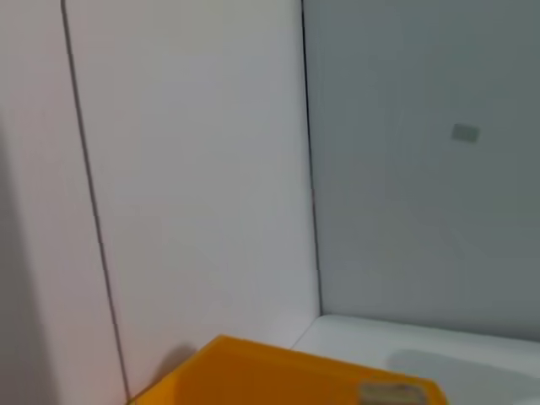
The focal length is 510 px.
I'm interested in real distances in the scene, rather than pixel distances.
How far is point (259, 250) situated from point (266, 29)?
0.808 feet

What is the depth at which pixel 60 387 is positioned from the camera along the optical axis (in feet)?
1.066

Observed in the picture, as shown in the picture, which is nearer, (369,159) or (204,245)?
(204,245)

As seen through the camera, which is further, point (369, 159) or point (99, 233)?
point (369, 159)

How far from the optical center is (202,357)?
16.48 inches

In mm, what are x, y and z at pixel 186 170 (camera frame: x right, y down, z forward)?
(-67, -30, 442)

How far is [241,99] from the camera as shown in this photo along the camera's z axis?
0.529 meters

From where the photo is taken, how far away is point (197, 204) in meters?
0.457

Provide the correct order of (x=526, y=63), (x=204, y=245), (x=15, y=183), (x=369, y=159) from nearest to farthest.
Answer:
(x=15, y=183) → (x=204, y=245) → (x=526, y=63) → (x=369, y=159)

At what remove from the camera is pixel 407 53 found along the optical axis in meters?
0.629

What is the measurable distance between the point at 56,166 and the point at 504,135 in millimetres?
503

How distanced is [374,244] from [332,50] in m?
0.262

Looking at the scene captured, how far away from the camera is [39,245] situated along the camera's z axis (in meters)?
0.309

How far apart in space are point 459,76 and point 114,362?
49.2 cm

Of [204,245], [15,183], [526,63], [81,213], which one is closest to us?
[15,183]

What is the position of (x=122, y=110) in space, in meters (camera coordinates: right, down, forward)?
(-0.101, -0.068, 0.370)

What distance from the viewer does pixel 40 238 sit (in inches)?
12.17

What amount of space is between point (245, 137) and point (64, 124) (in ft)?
0.787

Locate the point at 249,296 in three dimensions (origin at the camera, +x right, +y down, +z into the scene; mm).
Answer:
(-16, 99, 551)

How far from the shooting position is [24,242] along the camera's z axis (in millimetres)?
299

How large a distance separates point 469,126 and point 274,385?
393 millimetres

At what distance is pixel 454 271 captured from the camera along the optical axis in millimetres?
662
